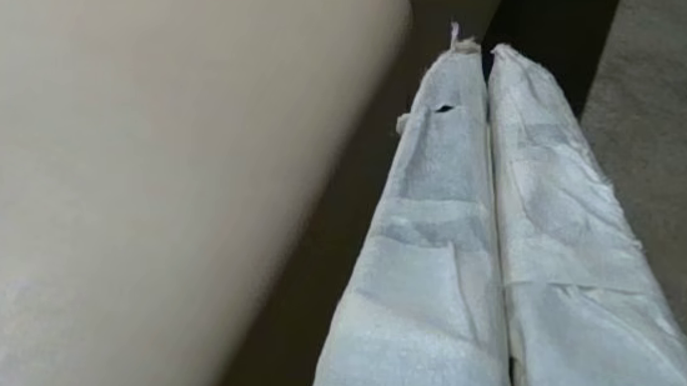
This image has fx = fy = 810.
how far point (26, 316) from the sofa at pixel (41, 26)
(Unit: centimetres) Roughly is fine. Leave out the unit.

17

Taking 30 cm as the threshold, is the sofa at pixel (41, 26) beyond it from the camera? Write 1 for yes and 0 for no.

1

For this image, determine the depth of point (231, 105). (Unit: centimetres) Roughly is fine. Leave out the unit.

40

